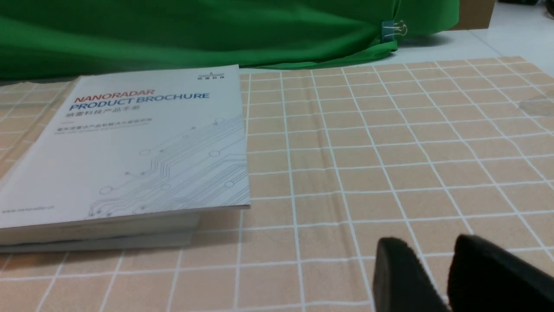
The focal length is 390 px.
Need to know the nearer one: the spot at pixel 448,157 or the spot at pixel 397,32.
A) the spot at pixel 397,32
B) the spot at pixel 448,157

B

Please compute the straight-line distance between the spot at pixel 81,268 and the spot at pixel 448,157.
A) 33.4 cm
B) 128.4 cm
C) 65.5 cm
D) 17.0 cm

A

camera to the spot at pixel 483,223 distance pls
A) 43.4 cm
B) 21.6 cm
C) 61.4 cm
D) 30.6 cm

D

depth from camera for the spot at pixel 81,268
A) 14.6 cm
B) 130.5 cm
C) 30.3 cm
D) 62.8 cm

C

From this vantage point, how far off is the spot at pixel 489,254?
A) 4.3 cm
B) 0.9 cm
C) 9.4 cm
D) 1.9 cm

C

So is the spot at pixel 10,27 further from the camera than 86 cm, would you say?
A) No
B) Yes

A

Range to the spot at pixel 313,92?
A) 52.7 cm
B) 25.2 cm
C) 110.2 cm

A

